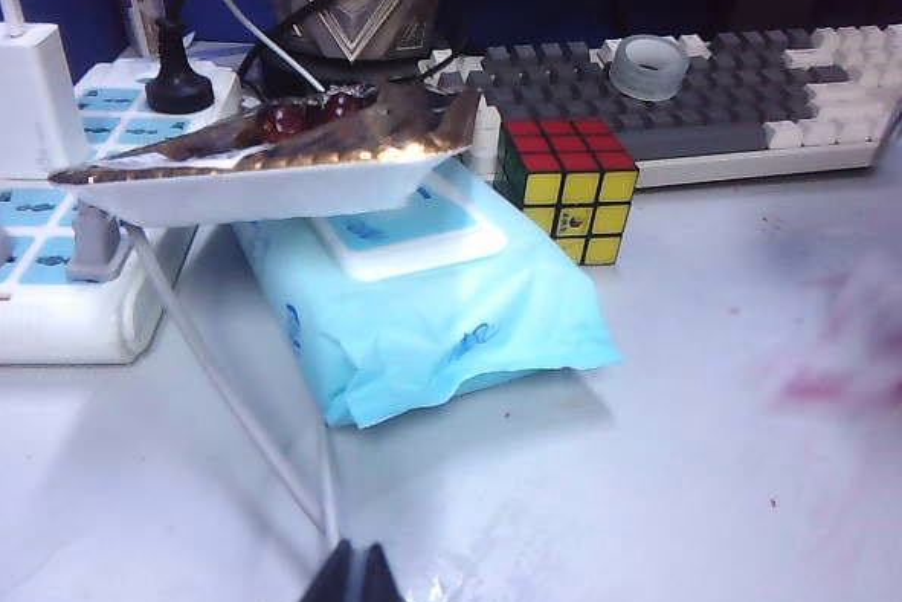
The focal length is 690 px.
Question: Does a leftward nudge carry the white power strip away from the centre or toward the centre of the image?
Answer: away from the centre

Question: Suppose a detector swapped the horizontal pixel positions of the pale blue soft packet at (444, 317) and the white power strip, with x growing rightward. Would the x-value it gives the white power strip be too small or too large?
Answer: too large

Question: Scanning this photo from bottom to top, which do you reach first, the puzzle cube at (570, 187) or the white power strip?
Answer: the white power strip

Question: If arms enter from the left and right edges of the photo and the nearer arm always does the grasp, should the left arm take the shallow dish at (293, 162)?
Answer: yes

Question: If the photo is trimmed a little at a time from the top, which of the puzzle cube at (570, 187) or the white power strip gets cut off first?
Answer: the puzzle cube

